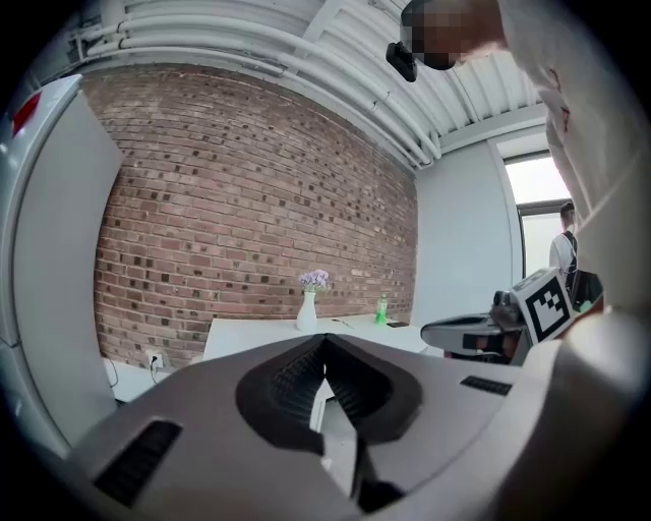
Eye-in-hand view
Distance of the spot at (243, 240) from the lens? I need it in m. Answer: The spot at (243, 240) sits about 0.782m away.
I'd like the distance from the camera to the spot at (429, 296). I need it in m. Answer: 1.532m or so.
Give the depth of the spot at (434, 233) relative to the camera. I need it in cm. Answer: The spot at (434, 233) sits about 158.0cm away.
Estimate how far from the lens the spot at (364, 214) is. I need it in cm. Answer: Looks like 125.9cm.
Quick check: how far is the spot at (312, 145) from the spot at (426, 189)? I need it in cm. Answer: Looks like 160.4cm.
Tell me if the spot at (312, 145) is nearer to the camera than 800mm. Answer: no
